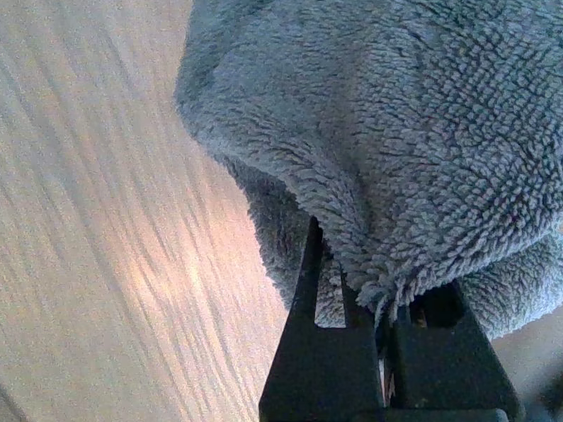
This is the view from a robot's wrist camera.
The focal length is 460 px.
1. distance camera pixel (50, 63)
0.259 meters from the camera.
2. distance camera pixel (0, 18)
0.245 meters from the camera.
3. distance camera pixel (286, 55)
0.126 meters from the camera.
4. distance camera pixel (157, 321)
0.383 meters from the camera.
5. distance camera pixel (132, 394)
0.433 meters from the camera.
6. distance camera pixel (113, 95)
0.274 meters from the camera.
